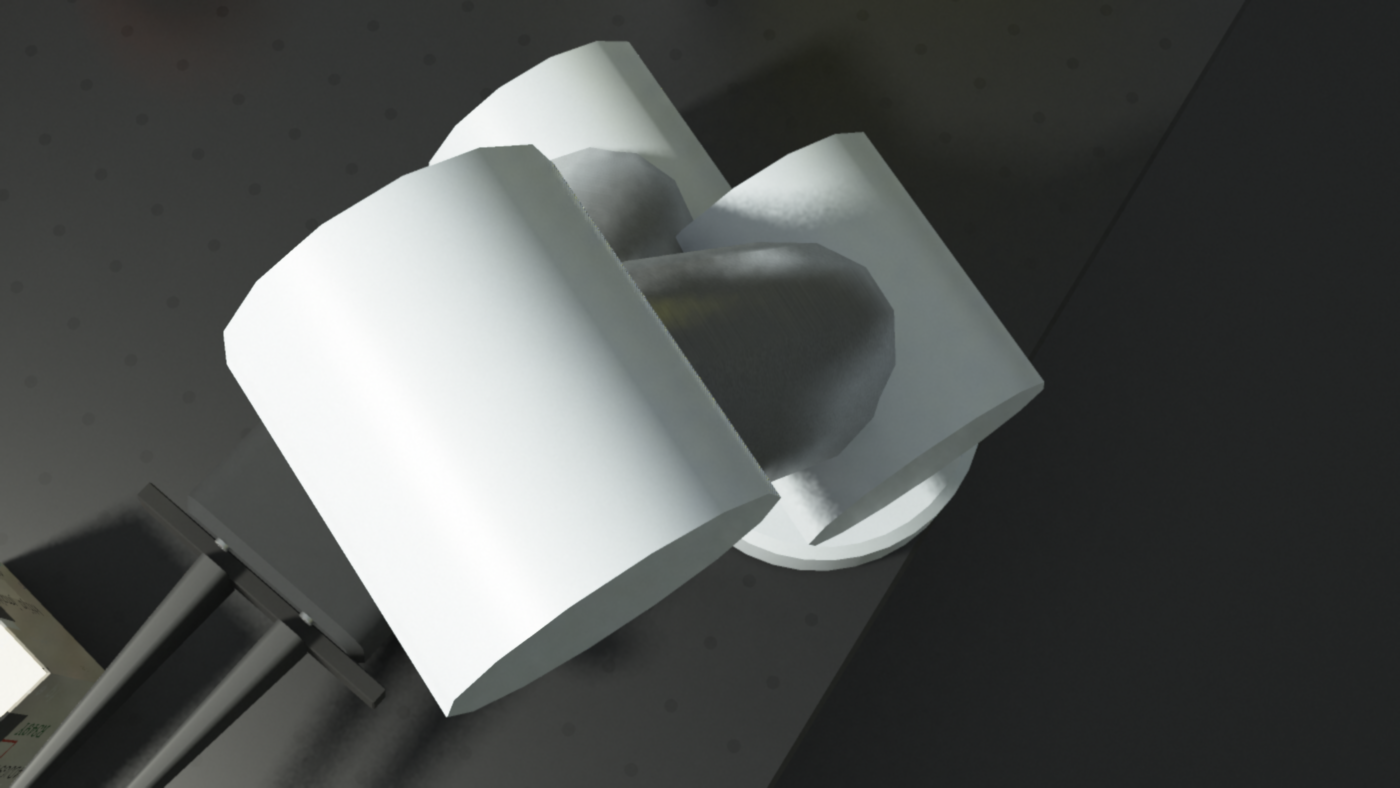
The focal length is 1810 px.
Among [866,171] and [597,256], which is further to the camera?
[866,171]

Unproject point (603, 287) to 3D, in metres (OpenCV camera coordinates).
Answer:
(-0.020, -0.023, 0.384)

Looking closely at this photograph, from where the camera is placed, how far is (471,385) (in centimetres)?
36.2

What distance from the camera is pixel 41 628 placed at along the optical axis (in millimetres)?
610

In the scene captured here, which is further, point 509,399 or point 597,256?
point 597,256

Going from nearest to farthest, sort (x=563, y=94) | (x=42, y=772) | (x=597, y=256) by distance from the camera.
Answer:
(x=597, y=256)
(x=42, y=772)
(x=563, y=94)

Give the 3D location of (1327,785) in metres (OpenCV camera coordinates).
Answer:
(0.466, 0.291, 1.347)

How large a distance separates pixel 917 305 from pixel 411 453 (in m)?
0.198

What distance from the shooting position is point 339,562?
0.544 metres

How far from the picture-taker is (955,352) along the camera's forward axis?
513mm

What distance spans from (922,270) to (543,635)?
0.202 meters

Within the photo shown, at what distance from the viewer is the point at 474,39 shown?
0.694 meters

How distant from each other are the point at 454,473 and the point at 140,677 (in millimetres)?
233

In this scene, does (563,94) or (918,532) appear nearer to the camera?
(563,94)

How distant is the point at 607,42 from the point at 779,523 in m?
0.171

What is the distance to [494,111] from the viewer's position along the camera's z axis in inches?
22.78

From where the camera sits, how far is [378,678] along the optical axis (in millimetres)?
639

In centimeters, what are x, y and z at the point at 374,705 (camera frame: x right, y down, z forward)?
(-10.0, 9.6, 55.6)

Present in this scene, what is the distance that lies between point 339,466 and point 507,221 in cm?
6.1

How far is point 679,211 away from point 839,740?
0.862m

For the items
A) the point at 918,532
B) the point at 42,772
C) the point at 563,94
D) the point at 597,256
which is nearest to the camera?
the point at 597,256

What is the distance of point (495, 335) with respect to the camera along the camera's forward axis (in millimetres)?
364

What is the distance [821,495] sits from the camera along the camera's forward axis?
519 millimetres
